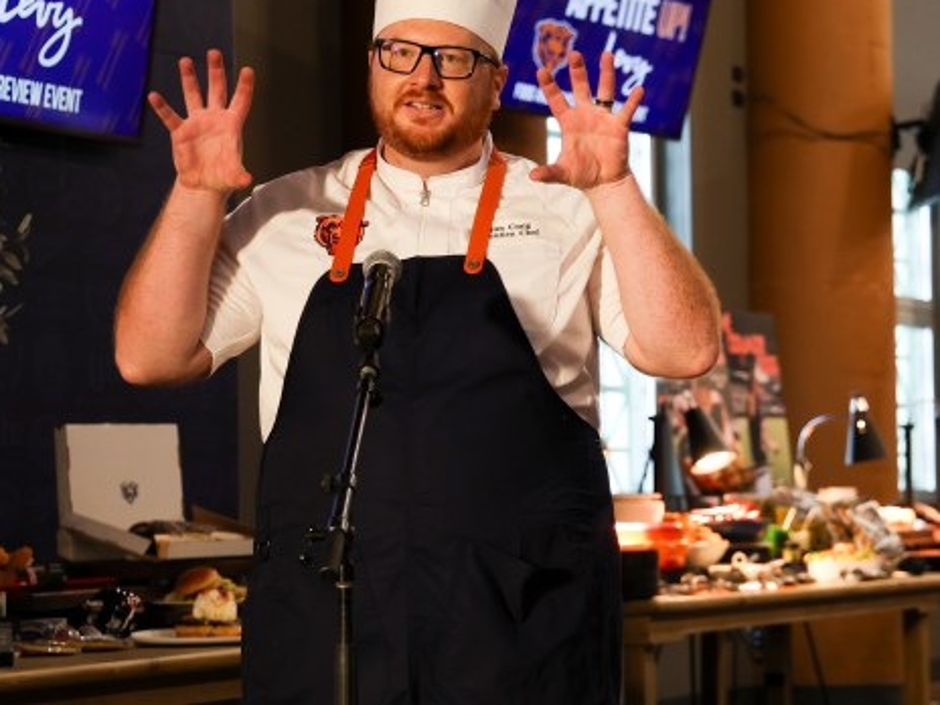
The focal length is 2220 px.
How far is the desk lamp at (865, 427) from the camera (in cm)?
699.2
